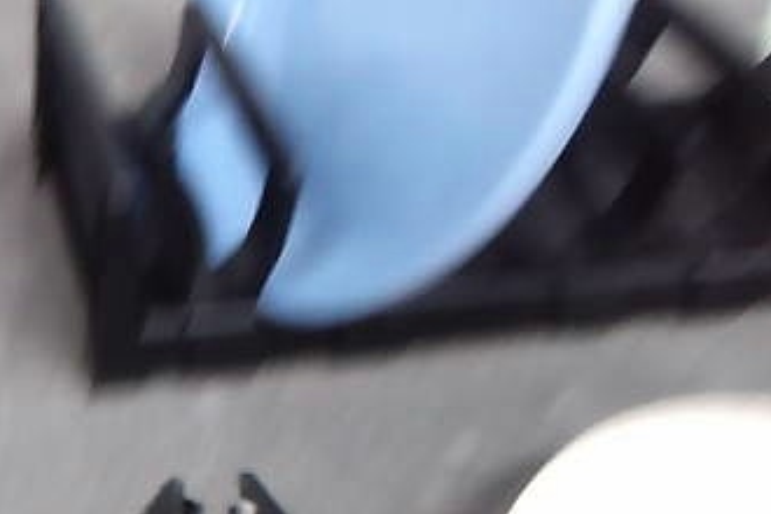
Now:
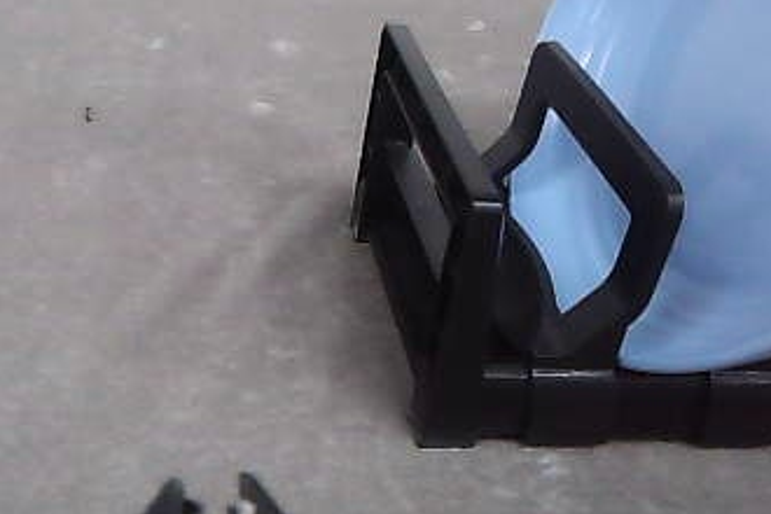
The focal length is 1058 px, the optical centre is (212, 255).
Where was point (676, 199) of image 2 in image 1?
[297, 166]
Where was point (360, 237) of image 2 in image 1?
[40, 180]
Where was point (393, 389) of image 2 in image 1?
[69, 342]
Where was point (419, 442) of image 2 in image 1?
[91, 394]
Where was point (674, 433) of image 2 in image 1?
[316, 356]
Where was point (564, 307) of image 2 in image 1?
[217, 254]
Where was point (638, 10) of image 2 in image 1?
out of view
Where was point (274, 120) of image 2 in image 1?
out of view
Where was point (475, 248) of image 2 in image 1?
[119, 226]
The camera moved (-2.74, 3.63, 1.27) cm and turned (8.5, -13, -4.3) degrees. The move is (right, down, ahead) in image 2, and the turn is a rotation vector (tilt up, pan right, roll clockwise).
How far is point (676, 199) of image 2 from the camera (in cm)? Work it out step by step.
In image 1: (297, 166)
Lens distortion: small
Corrected for the turn = (297, 166) rotated by (-8.5, 13, 4.3) degrees = (548, 340)
Shift in y = 340 − 199 = 141 px
Pixels from centre = 340 − 255 = 85 px
Depth = (focal length × move down − pixels from centre × move ahead) ÷ shift = (1058 × 3.63 − 85 × 1.27) ÷ 141 = (3840.54 − 107.95) ÷ 141 = 3732.59 ÷ 141 = 26.5 cm
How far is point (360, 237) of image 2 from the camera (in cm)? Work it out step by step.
In image 1: (40, 180)
Lens distortion: small
Corrected for the turn = (40, 180) rotated by (-8.5, 13, 4.3) degrees = (282, 334)
Shift in y = 334 − 237 = 97 px
Pixels from centre = 334 − 255 = 79 px
Depth = (focal length × move down − pixels from centre × move ahead) ÷ shift = (1058 × 3.63 − 79 × 1.27) ÷ 97 = (3840.54 − 100.33) ÷ 97 = 3740.21 ÷ 97 = 38.6 cm
